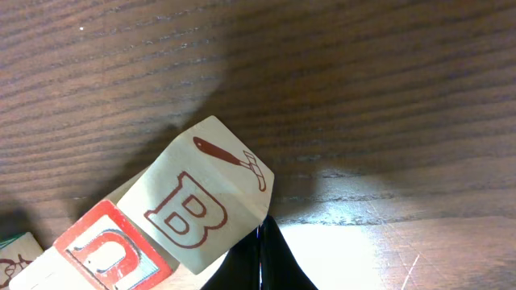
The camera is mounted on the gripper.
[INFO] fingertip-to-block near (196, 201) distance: 0.038 meters
